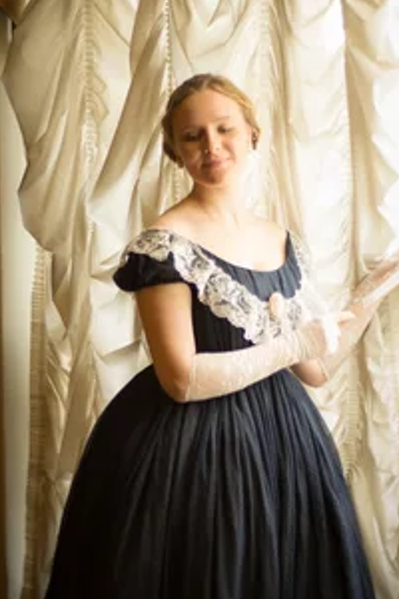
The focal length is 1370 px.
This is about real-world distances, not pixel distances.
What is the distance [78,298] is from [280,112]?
0.48 metres

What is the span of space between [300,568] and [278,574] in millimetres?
41

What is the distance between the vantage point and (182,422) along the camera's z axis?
1938 mm

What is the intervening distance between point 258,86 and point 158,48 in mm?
172

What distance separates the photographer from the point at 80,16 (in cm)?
227

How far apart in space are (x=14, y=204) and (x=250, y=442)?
0.76 metres

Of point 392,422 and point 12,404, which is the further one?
point 12,404

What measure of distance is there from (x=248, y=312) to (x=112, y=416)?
0.28 m

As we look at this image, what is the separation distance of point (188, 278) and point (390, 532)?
500mm

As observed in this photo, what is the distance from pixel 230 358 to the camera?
6.21ft

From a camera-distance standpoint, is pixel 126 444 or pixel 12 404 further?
pixel 12 404

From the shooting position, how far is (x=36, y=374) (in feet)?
7.84

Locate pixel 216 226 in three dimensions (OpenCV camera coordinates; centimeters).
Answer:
(2, -10, 197)

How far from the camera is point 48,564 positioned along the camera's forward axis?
2.42 metres

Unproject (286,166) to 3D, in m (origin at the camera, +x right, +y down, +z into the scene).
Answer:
(0.13, -0.20, 2.07)

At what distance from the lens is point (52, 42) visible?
7.50 feet

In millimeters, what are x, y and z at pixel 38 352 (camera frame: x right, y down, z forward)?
(-279, 92, 2381)

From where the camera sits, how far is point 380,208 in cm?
197

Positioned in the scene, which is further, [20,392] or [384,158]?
[20,392]

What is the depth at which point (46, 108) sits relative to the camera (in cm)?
230

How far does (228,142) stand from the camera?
76.4 inches
